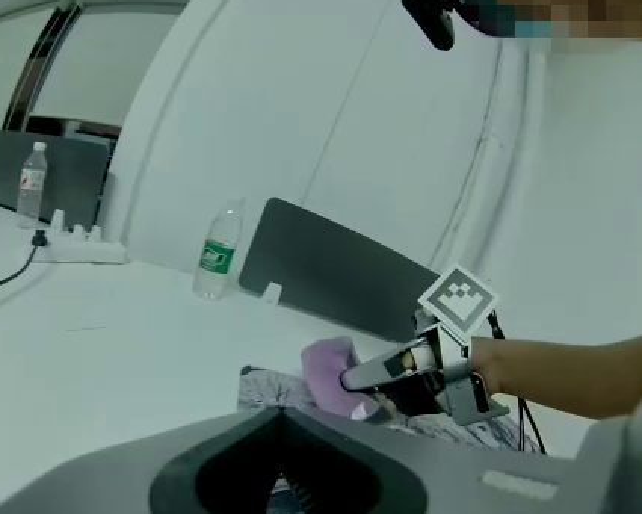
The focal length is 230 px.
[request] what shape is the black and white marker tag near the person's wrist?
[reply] it's a square tilted so it looks like a diamond.
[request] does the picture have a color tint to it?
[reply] yeah, the whole image has a cool, greenish tint.
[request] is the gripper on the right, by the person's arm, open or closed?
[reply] closed on something purple
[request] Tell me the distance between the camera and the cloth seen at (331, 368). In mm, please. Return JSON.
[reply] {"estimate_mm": 252}
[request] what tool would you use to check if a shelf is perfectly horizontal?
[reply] a spirit level
